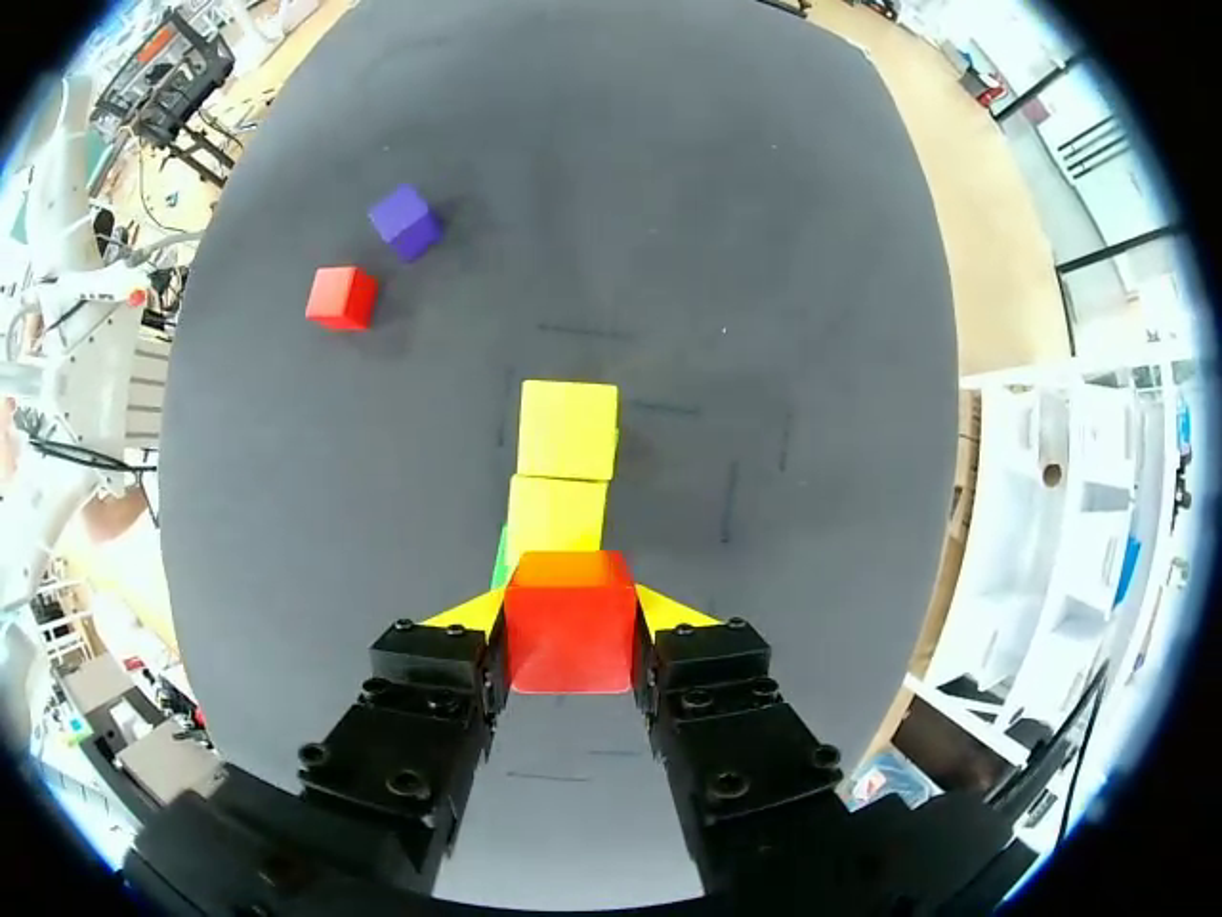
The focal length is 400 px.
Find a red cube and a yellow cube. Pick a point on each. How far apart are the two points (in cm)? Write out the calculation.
Red cube: at (340, 297), depth ≈ 18.3 cm
Yellow cube: at (569, 419), depth ≈ 12.7 cm
Gap in the image plane ≈ 14.9 cm
Depth gap = 18.3 − 12.7 = 5.6 cm
Distance = √(gap in the image plane² + depth gap²) = √(14.9² + 5.6²) = 15.9 cm
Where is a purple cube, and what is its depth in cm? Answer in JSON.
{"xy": [401, 218], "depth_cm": 18.4}
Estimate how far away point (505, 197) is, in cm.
21.5
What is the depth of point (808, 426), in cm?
21.9
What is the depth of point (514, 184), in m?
0.215
